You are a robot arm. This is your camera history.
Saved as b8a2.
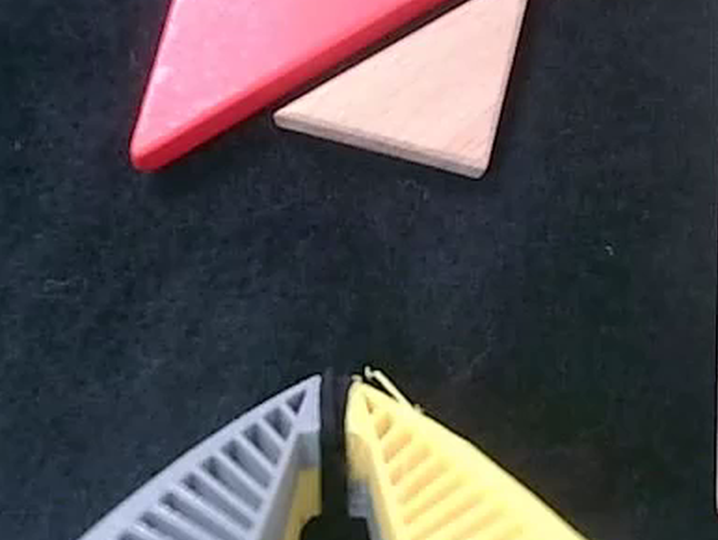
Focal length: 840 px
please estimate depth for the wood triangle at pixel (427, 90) The wood triangle at pixel (427, 90) sits about 13.1cm away.
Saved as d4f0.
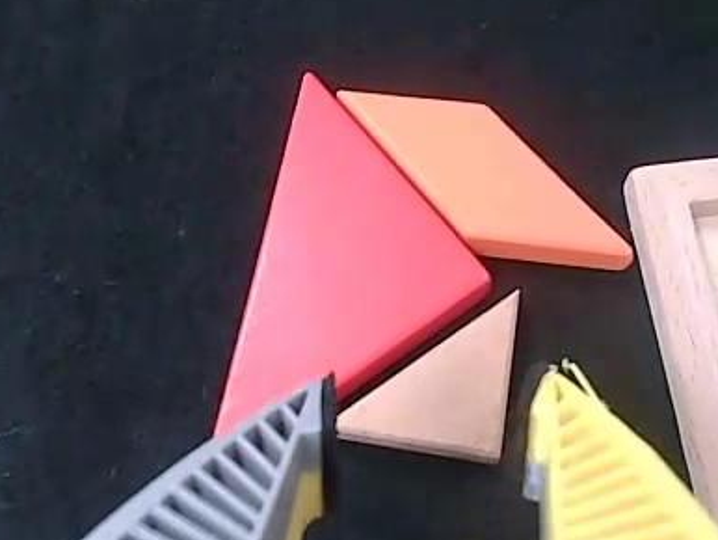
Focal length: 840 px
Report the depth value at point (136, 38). 20.7cm, roughly.
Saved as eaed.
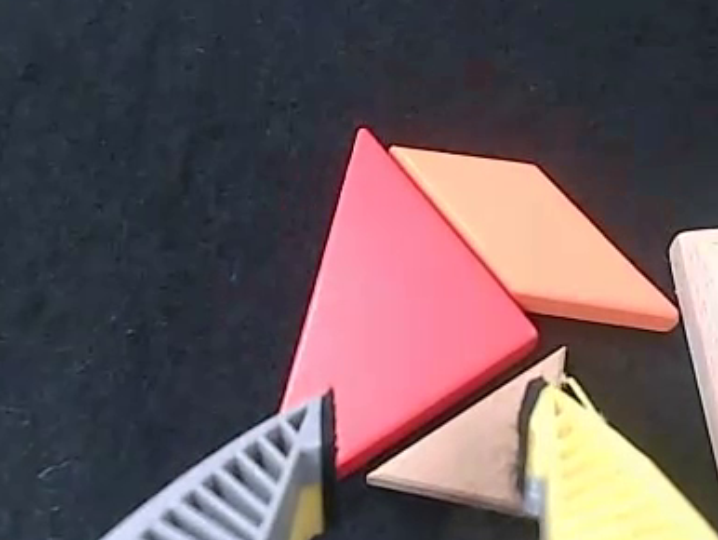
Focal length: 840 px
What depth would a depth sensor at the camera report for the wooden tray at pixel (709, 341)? The wooden tray at pixel (709, 341) sits about 17.1cm away.
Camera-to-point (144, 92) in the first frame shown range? I'd estimate 13.6cm.
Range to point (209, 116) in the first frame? Close to 12.9cm.
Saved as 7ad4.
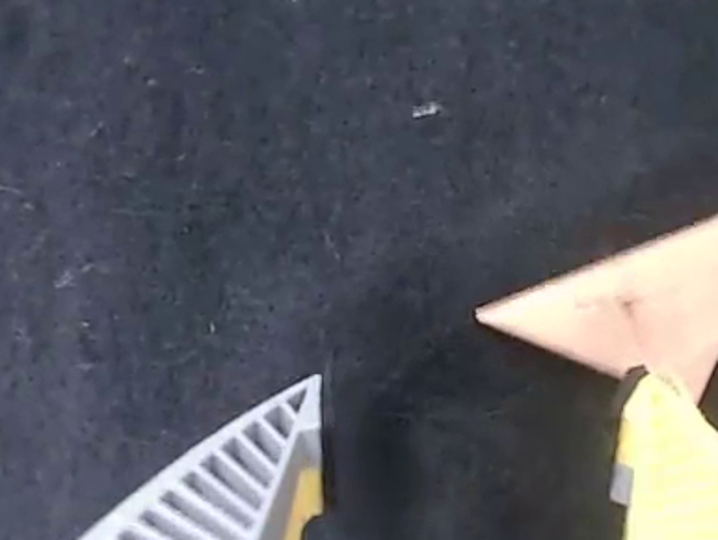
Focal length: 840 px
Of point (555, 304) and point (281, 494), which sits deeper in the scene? Point (555, 304) sits farther back.
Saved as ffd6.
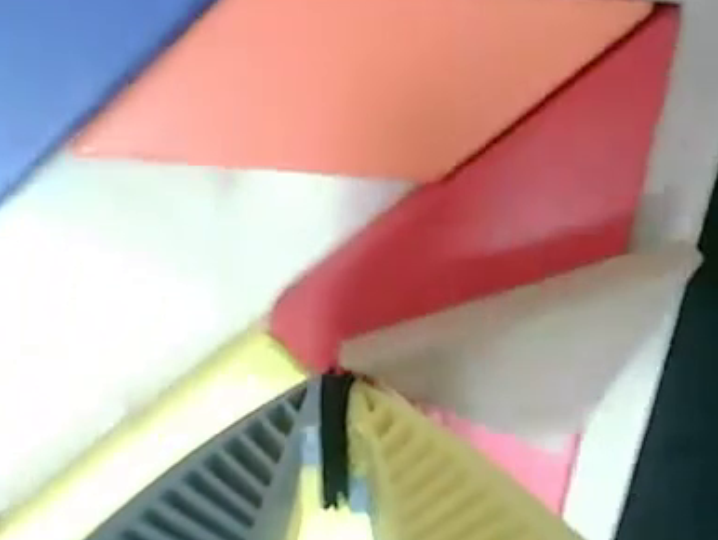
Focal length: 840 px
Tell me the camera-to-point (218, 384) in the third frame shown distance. 17.6cm or so.
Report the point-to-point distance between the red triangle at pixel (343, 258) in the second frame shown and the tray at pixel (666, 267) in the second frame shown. 6.6cm
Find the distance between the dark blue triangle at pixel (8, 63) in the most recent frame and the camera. Its depth is about 10.8cm.
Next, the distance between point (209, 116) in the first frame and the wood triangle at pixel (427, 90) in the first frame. My estimate is 3.4cm.
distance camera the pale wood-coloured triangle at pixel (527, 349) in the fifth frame It's roughly 11.7cm from the lens.
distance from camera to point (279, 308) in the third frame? It's about 18.4cm away.
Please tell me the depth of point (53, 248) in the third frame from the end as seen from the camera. That's 19.3cm.
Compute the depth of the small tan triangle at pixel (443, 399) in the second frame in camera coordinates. 15.9cm, roughly.
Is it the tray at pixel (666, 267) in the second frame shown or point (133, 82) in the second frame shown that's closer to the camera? I'd say the tray at pixel (666, 267) in the second frame shown.
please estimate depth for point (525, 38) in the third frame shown About 21.5cm.
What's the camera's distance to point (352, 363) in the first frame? Looks like 13.2cm.
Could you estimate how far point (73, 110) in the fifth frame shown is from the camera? Depth: 11.1cm.
